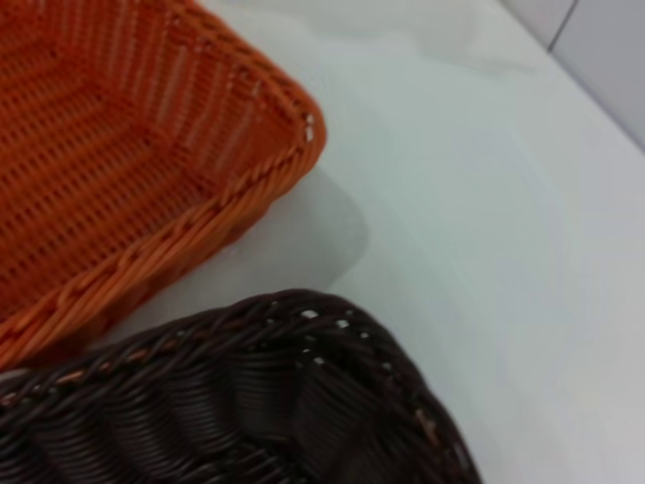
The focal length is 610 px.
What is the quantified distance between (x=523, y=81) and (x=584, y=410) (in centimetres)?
24.2

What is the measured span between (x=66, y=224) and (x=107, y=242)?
0.02 m

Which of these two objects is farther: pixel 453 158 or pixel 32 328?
pixel 453 158

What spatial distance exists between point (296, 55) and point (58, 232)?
0.20 meters

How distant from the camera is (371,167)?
0.39 metres

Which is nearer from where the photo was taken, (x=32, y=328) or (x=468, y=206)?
(x=32, y=328)

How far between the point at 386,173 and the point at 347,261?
0.233ft

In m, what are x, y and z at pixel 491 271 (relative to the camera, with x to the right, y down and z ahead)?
(0.094, 0.017, 0.357)

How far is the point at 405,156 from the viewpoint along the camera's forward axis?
394 millimetres

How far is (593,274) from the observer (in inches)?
14.48

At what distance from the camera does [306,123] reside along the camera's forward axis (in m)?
0.30

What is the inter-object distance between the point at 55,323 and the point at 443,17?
0.38 metres

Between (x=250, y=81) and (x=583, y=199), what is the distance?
227 millimetres

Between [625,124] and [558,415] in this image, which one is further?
[625,124]

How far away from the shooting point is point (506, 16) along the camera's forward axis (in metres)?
0.49

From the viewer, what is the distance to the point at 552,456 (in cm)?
30.7

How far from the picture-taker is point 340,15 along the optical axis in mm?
456

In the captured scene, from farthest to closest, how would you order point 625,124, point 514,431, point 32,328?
point 625,124
point 514,431
point 32,328

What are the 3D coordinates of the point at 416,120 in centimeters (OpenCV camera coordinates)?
(5.9, -8.3, 41.2)

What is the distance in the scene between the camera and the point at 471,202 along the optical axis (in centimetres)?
38.1

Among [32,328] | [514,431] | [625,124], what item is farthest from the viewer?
[625,124]

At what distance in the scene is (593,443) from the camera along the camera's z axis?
313mm

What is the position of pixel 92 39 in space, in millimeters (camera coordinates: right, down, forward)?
(-144, -123, 373)
